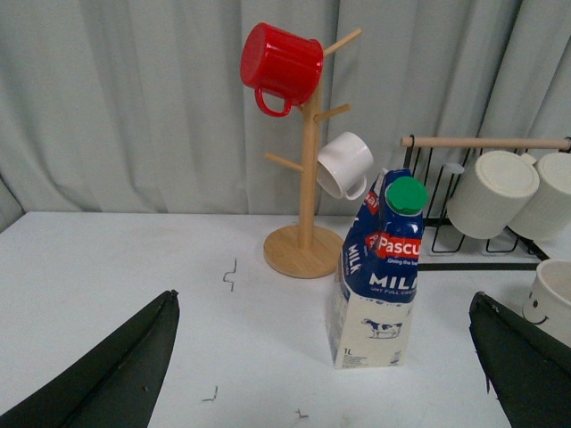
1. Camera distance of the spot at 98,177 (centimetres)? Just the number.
58.5
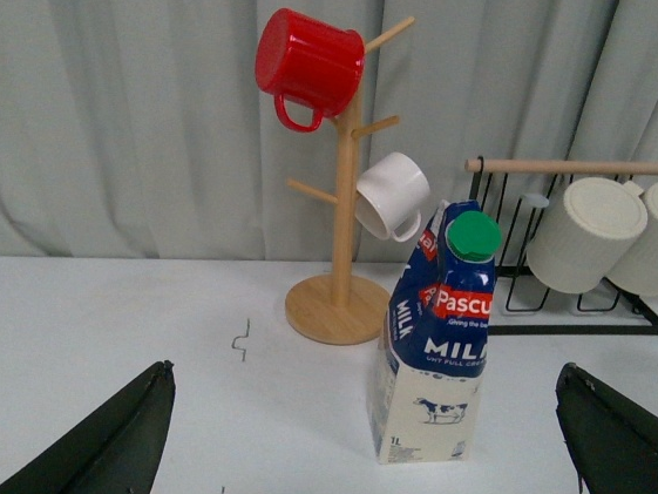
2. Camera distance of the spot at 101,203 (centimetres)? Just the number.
57.3
